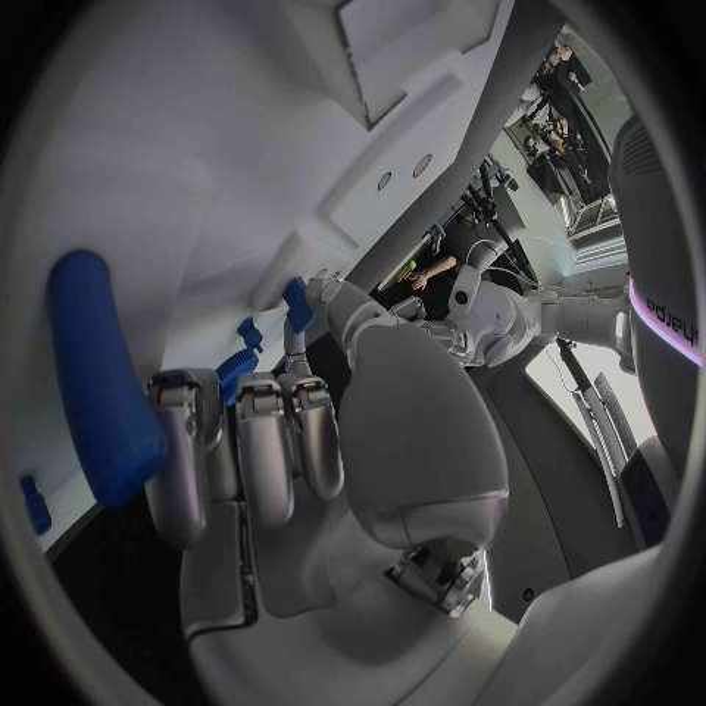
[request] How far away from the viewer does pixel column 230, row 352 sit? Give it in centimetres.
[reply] Approximately 14.6 centimetres
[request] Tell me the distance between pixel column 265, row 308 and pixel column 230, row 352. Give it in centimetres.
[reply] Approximately 5.0 centimetres
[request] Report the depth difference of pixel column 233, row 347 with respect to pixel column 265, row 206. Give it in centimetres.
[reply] Approximately 7.2 centimetres
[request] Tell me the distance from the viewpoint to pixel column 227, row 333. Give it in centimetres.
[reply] Approximately 12.2 centimetres
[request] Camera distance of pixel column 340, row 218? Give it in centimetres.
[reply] Approximately 11.6 centimetres
